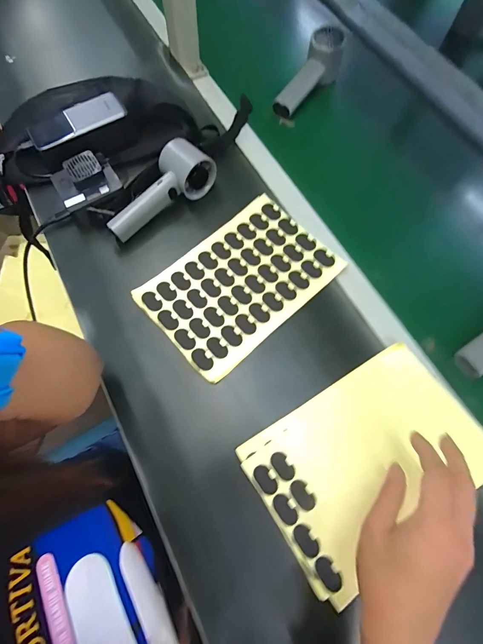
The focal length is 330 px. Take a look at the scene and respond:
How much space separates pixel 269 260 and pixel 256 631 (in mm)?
385

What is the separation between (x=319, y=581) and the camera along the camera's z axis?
0.989ft

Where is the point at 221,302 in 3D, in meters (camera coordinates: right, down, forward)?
(-0.025, -0.024, 0.402)

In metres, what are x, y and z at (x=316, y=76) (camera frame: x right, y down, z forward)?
(0.119, -0.391, 0.521)

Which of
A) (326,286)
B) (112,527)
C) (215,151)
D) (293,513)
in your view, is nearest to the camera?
(112,527)

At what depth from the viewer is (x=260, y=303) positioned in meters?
0.400

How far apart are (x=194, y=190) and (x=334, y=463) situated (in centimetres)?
38.0

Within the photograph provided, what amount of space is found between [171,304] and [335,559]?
31.4 cm

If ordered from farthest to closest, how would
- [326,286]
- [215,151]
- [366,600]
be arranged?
[215,151]
[326,286]
[366,600]

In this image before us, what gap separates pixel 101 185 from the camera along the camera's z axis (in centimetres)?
43.3

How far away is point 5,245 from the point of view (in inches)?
30.78

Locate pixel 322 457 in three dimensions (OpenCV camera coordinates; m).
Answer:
(0.083, 0.140, 0.339)

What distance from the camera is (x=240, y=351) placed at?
1.247ft

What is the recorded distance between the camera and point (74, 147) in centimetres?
44.9

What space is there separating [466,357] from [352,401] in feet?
0.443

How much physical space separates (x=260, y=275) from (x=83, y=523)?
0.994ft

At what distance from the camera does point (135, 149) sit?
1.583 ft

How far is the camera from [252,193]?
1.471 feet

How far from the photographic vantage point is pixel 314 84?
0.522 meters

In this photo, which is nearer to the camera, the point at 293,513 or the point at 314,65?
the point at 293,513

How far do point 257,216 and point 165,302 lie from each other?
170mm

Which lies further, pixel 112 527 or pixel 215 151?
pixel 215 151

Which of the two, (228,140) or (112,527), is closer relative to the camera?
(112,527)
